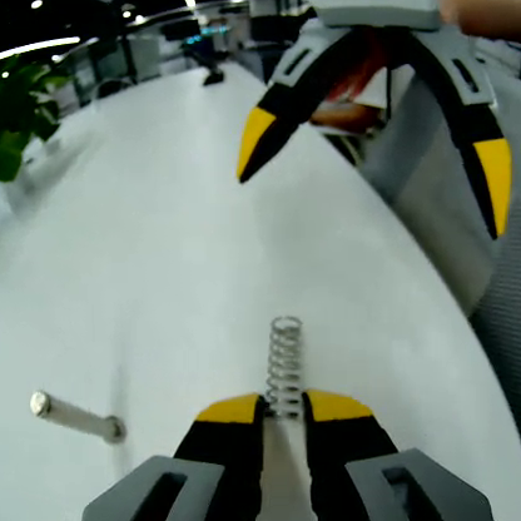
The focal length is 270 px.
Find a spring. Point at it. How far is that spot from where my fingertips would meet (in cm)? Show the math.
Where the fingertips would meet: at (284, 395), depth ≈ 11.6 cm
Spring: at (286, 352), depth ≈ 12.9 cm
Forward = object depth - fingertip depth = 12.9 - 11.6 = 1.3 cm
Right of the fingertips ≈ 0.1 cm
Down from the fingertips ≈ -1.7 cm
Total distance = √(forward² + right² + down²) = √(1.3² + 0.1² + (-1.7)²) = 2.1 cm
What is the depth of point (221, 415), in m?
0.084
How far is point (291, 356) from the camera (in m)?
0.128
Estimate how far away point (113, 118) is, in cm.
56.5
